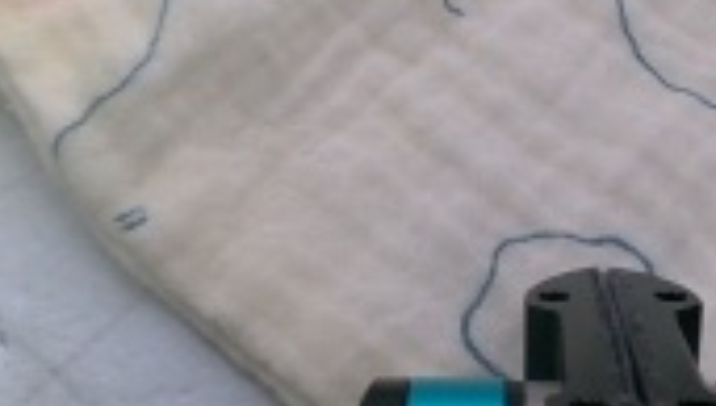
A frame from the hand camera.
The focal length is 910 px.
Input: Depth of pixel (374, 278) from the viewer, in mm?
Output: approximately 120 mm
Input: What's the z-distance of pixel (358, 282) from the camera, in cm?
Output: approximately 12 cm
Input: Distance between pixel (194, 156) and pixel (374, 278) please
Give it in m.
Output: approximately 0.03 m
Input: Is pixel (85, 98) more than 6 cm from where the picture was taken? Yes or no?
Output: yes
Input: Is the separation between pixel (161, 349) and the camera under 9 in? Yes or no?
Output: yes
